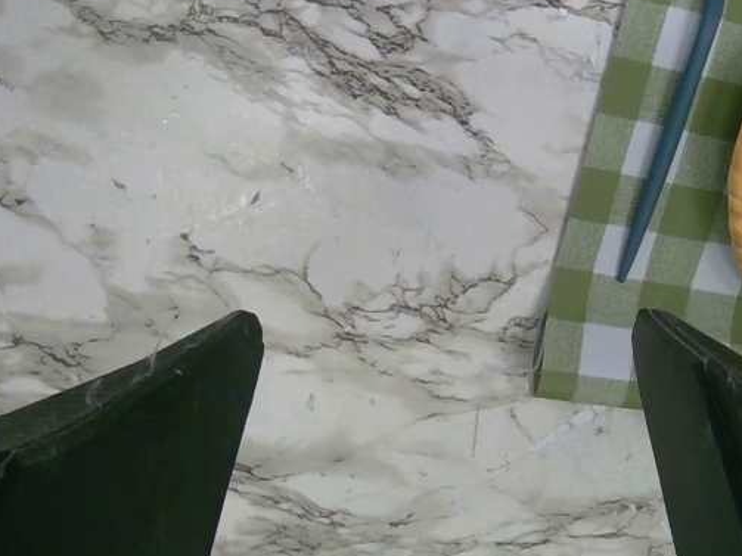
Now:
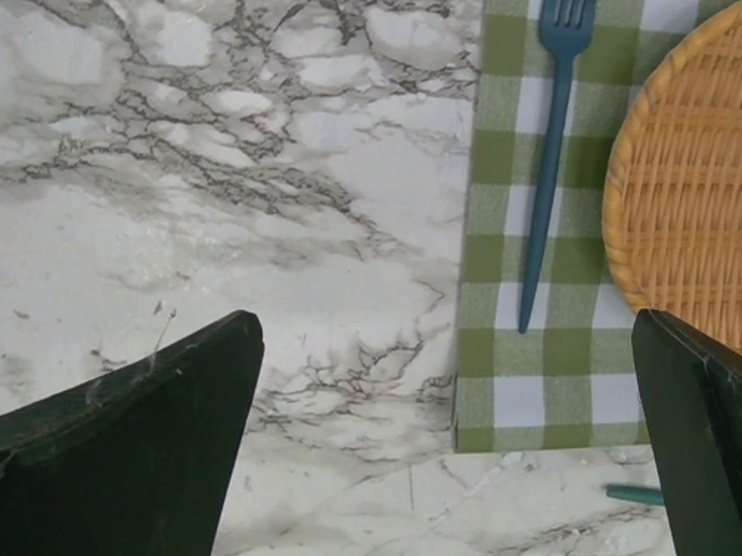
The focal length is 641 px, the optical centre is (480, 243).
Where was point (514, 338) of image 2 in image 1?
[610, 286]
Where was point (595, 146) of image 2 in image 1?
[729, 93]
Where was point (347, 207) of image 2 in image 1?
[466, 119]
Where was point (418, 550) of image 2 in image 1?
[469, 502]
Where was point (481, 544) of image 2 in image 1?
[534, 506]
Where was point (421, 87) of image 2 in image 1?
[564, 2]
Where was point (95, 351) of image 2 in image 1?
[184, 235]
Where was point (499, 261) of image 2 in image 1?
[610, 201]
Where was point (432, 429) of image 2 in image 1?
[509, 373]
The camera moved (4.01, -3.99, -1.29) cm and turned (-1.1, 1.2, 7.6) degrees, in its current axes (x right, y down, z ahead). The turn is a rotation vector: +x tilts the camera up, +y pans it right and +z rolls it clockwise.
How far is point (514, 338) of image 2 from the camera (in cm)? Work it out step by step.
Match in image 1: (610, 286)
Lens distortion: small
With the camera's turn undone = (610, 286) rotated by (1.1, -1.2, -7.6) degrees = (600, 257)
Disparity in x = 600 − 514 = 86 px
Pixels from centre = 600 − 480 = 120 px
Depth = (focal length × move right − pixels from centre × move ahead) / disparity = (641 × 4.01 − 120 × (-1.29)) / 86 = (2570.41 − (-154.8)) / 86 = 2725.21 / 86 = 31.7 cm
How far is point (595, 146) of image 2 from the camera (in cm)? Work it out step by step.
Match in image 1: (729, 93)
Lens distortion: small
With the camera's turn undone = (729, 93) rotated by (1.1, -1.2, -7.6) degrees = (692, 50)
Disparity in x = 692 − 595 = 97 px
Pixels from centre = 692 − 480 = 212 px
Depth = (focal length × move right − pixels from centre × move ahead) / disparity = (641 × 4.01 − 212 × (-1.29)) / 97 = (2570.41 − (-273.48)) / 97 = 2843.89 / 97 = 29.3 cm
